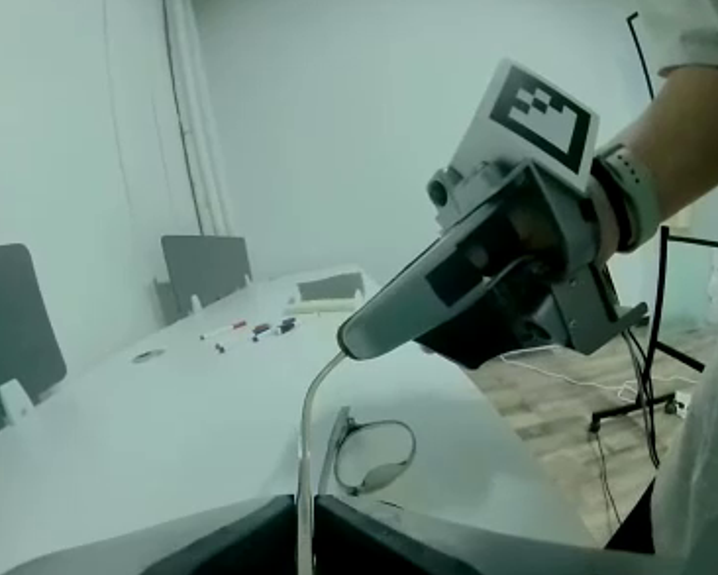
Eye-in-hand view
which one is more distant the surface at (367, 218) or the lens at pixel (379, 456)
(A) the lens at pixel (379, 456) (B) the surface at (367, 218)
(B) the surface at (367, 218)
How far would I have to move to get from the lens at pixel (379, 456) to the surface at (520, 462) in a straight line?
(A) 14 centimetres (B) 9 centimetres
(B) 9 centimetres
Checking: how far is the surface at (46, 250) from my camera right now?
(A) 21 centimetres (B) 158 centimetres (C) 41 centimetres (D) 81 centimetres
(C) 41 centimetres
